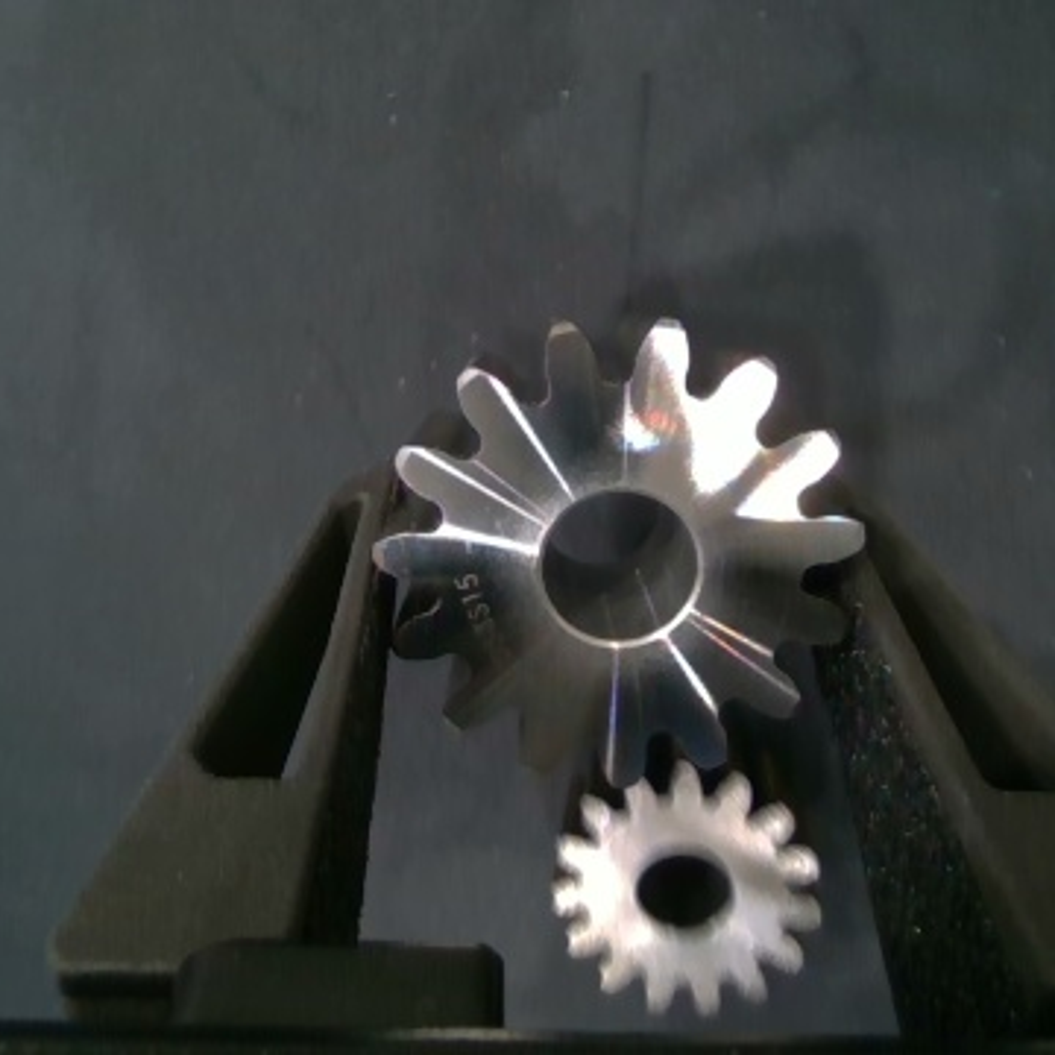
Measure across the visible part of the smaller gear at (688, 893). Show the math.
Actual size ≈ 4.1 cm
Endpoints: (568, 939), (804, 850)
Size in pixels = sqrt((804 - 568)^2 + (939 - 850)^2) = 252 px
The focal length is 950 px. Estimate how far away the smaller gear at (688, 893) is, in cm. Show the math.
Distance from the camera = focal length * actual size / size in pixels = 950 * 4.1 / 252 = 15.5 cm
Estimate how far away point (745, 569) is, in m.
0.099
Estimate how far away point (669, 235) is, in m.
0.157
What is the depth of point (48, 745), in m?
0.191
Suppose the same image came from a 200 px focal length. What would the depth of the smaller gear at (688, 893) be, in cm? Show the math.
Distance from the camera = focal length * actual size / size in pixels = 200 * 4.1 / 252 = 3.3 cm
